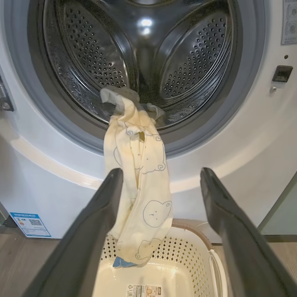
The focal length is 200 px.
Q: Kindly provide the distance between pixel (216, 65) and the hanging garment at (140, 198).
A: Roughly 266 mm.
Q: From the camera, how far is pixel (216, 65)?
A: Roughly 308 mm.
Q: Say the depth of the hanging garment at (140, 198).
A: Roughly 380 mm.
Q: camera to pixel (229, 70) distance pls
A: Roughly 282 mm.
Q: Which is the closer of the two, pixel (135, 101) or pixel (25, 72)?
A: Pixel (25, 72).
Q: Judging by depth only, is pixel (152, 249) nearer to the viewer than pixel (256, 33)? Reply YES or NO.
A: NO.
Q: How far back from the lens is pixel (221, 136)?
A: Roughly 335 mm.
